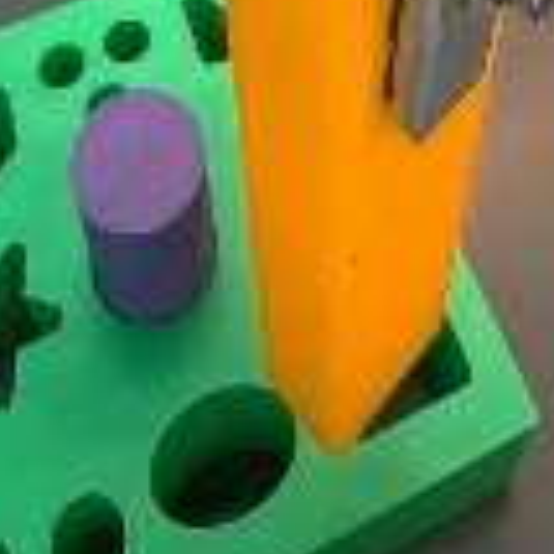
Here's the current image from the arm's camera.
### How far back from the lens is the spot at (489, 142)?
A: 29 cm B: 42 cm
B

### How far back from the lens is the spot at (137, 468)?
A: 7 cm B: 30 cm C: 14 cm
B

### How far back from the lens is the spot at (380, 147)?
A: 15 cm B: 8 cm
A

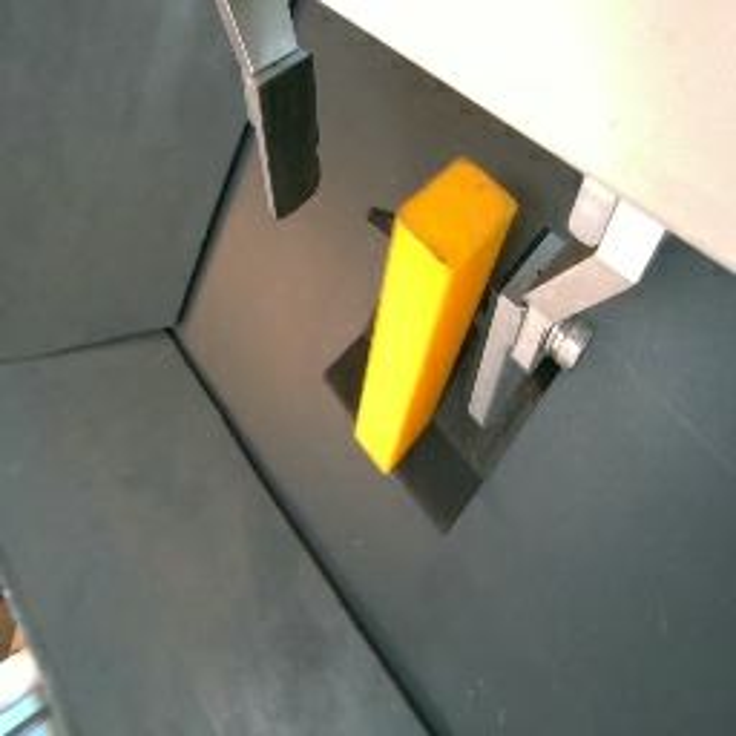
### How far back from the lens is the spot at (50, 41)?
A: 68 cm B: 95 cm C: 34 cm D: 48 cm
C

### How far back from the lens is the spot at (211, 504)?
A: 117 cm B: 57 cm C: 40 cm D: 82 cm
C

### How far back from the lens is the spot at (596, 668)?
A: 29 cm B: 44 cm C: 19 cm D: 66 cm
A

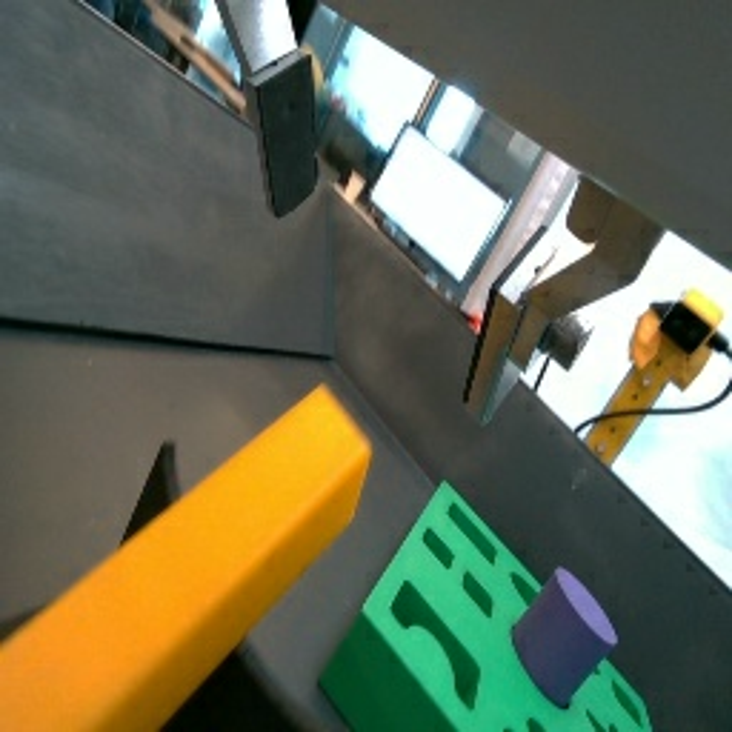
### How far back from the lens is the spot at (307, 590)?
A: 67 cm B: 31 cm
B

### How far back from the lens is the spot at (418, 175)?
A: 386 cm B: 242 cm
B

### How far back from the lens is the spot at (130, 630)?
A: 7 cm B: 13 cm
B

